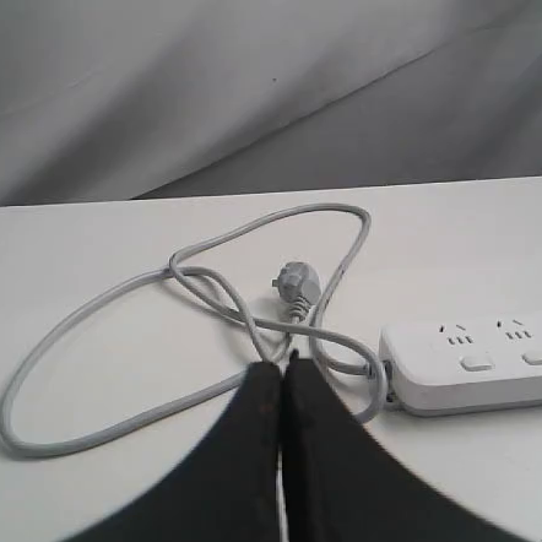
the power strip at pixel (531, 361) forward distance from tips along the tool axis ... 0.232 m
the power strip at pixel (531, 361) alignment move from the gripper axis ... 0.156 m to the right, 0.115 m down
